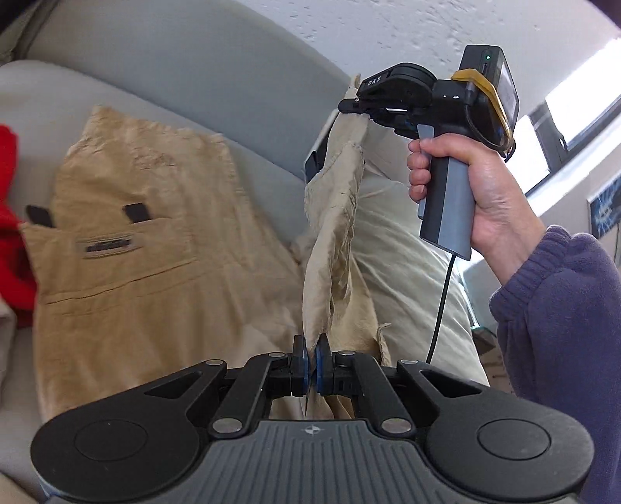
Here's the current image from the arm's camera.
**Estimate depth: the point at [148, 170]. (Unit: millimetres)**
around 316 mm

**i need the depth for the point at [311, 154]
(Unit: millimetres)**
around 586 mm

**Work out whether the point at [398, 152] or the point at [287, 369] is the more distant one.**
the point at [398, 152]

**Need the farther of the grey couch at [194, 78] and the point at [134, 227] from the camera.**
the grey couch at [194, 78]

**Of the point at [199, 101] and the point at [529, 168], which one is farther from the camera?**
the point at [529, 168]

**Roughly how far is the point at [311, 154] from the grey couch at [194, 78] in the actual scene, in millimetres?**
around 304 mm

